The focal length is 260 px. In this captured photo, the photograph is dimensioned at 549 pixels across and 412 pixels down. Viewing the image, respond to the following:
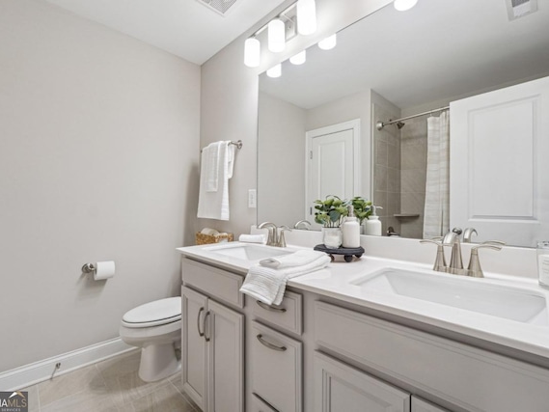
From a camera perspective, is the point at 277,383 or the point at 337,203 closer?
the point at 277,383

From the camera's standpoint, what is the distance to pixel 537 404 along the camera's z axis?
0.46 metres

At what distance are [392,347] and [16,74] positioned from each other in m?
2.34

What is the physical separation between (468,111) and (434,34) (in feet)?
1.24

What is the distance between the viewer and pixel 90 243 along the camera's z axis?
1.84m

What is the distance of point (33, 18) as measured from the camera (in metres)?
1.62

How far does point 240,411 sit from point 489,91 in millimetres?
1541

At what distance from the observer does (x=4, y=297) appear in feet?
5.09

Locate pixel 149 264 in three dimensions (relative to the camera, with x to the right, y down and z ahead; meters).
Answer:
(-1.01, 0.47, 2.12)

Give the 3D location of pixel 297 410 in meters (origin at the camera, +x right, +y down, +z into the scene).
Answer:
(0.07, 0.65, 0.84)

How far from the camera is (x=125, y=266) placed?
200 cm

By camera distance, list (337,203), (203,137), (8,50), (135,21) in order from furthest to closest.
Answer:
(203,137), (135,21), (8,50), (337,203)

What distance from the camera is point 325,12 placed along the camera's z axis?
1.45 m

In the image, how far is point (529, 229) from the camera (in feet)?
2.94

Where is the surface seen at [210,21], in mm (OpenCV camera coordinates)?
(-442, -1276, 1826)

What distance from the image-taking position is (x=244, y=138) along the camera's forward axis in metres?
1.94

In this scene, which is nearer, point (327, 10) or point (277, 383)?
point (277, 383)

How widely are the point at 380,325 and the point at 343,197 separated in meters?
0.80

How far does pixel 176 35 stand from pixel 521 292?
95.4 inches

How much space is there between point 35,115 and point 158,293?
4.89 feet

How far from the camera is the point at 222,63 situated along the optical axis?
7.07 ft

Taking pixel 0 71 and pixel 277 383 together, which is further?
pixel 0 71

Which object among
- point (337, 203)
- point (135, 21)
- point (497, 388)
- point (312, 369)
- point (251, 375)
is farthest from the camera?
point (135, 21)
